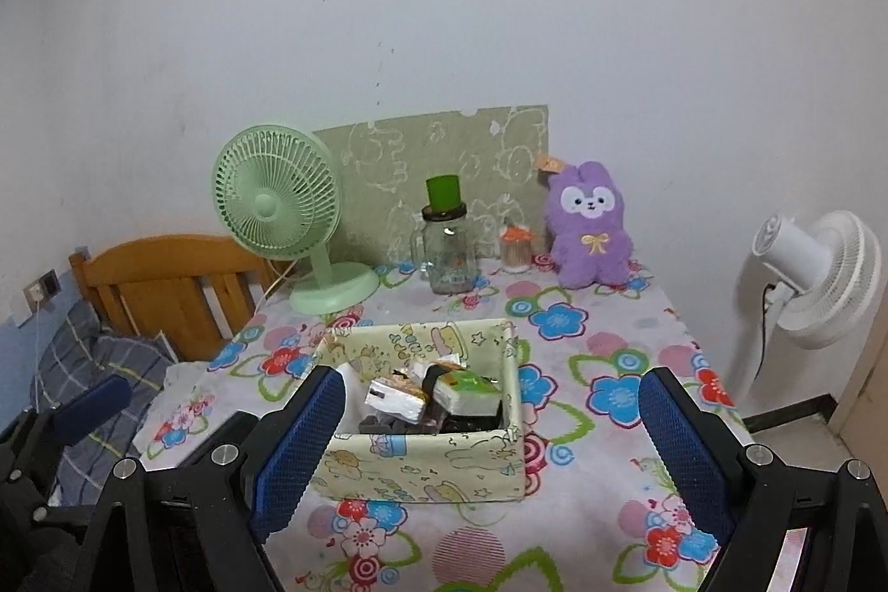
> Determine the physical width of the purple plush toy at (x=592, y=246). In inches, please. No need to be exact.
I'd put it at 5 inches.
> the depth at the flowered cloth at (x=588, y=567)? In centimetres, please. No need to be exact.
That's 23 centimetres.
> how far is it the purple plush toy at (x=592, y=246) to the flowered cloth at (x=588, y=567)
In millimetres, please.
~466 millimetres
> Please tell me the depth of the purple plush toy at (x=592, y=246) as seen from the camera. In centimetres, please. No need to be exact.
The camera is 61 centimetres from the purple plush toy at (x=592, y=246).
